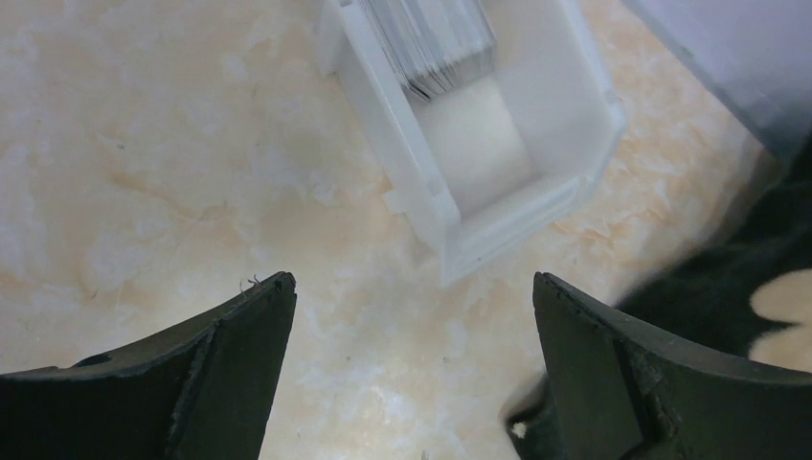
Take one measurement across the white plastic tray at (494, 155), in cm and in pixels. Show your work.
Actual span ≈ 13.1 cm
Edge pixels: (374, 148), (591, 42)
Apparent span = √((591 - 374)² + (148 - 42)²) = 242 px
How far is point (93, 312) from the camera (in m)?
0.21
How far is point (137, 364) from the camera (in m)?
0.07
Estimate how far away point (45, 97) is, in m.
0.21
